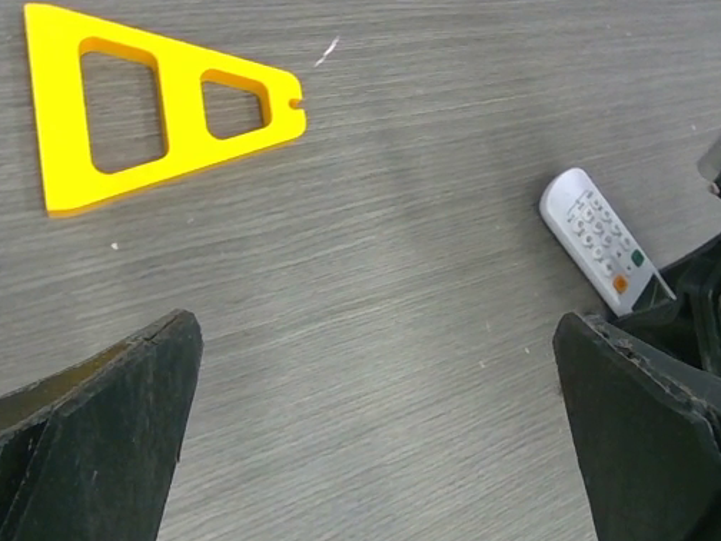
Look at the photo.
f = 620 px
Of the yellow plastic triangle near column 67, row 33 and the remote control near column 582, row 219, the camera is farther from the remote control.
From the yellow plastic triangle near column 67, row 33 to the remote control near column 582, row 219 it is 11.9 in.
